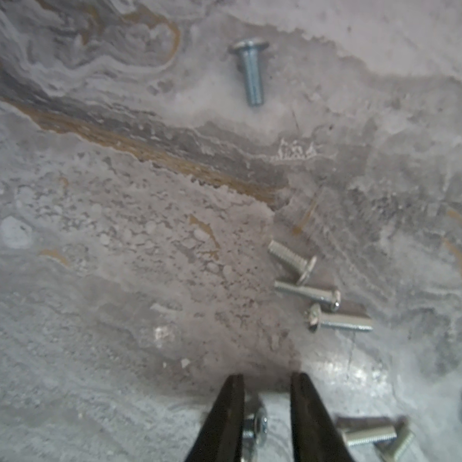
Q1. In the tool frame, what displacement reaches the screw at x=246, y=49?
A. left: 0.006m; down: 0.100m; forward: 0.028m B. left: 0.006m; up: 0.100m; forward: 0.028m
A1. B.

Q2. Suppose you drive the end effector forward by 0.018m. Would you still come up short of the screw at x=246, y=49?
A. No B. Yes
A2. B.

